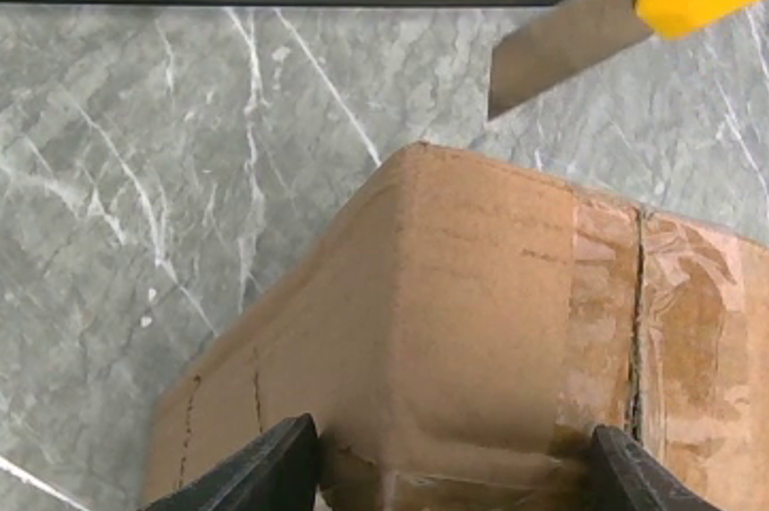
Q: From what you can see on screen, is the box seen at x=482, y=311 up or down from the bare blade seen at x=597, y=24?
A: down
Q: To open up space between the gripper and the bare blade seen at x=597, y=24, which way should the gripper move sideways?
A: left
